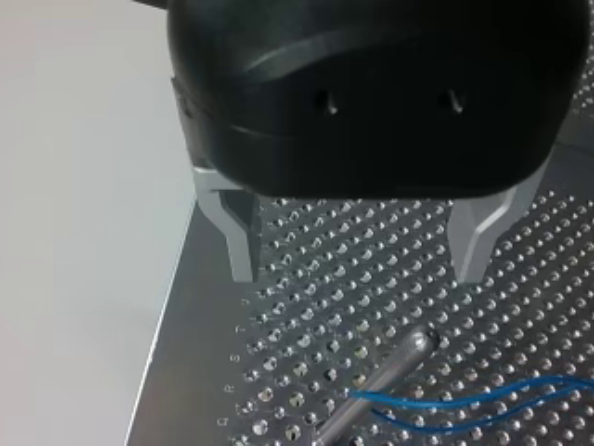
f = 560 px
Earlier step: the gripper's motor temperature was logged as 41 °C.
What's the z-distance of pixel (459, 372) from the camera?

around 15.2 inches

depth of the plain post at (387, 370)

around 9.4 inches

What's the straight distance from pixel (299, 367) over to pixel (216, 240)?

around 4.2 inches

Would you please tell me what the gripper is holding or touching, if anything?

The gripper doesn't appear to be holding or touching anything.

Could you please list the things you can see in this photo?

Gripper, metal surface with rows of holes, metal rod, blue strands.

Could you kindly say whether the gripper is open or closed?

The gripper is open, with its two fingers spread apart.

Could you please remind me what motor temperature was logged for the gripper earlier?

The logged motor temperature was 41 °C.

